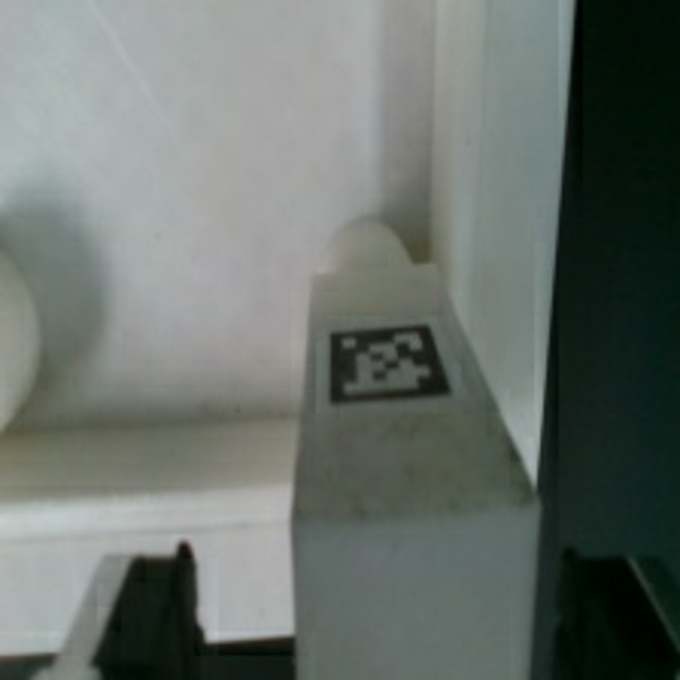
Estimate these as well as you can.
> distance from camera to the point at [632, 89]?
approx. 14.3 cm
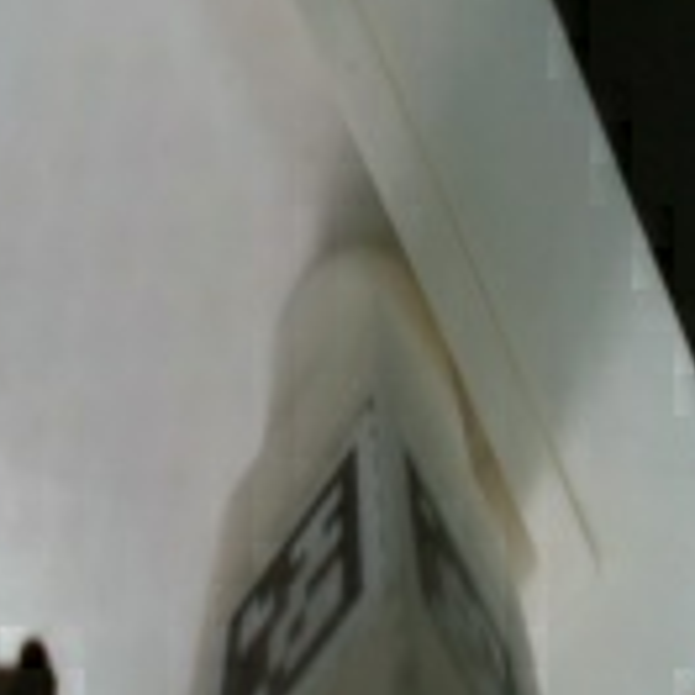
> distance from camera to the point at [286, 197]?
approx. 14.1 cm
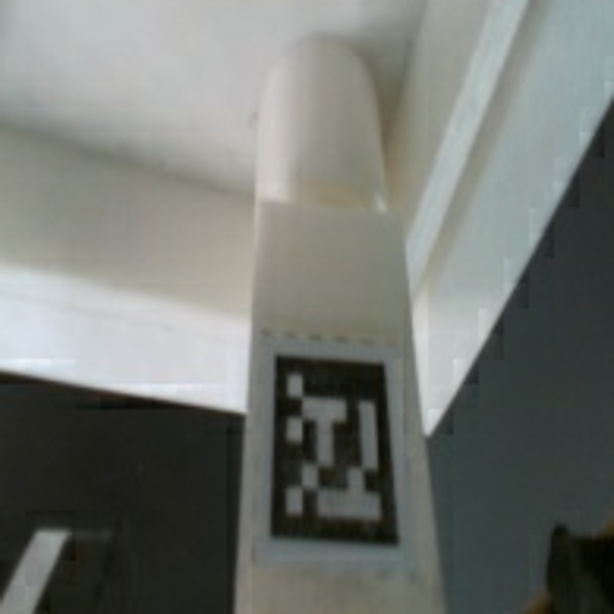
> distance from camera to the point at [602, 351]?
approx. 19.6 cm
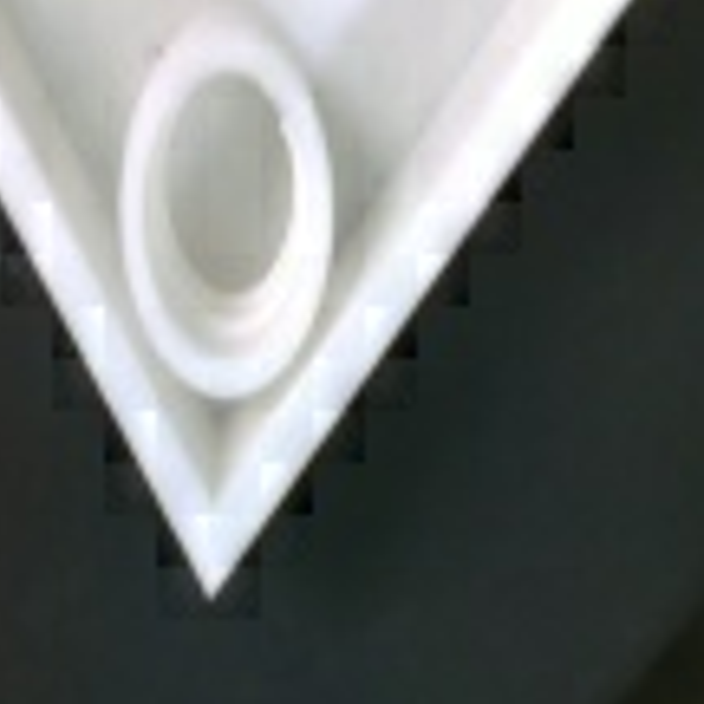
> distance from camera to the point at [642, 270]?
approx. 19.3 cm
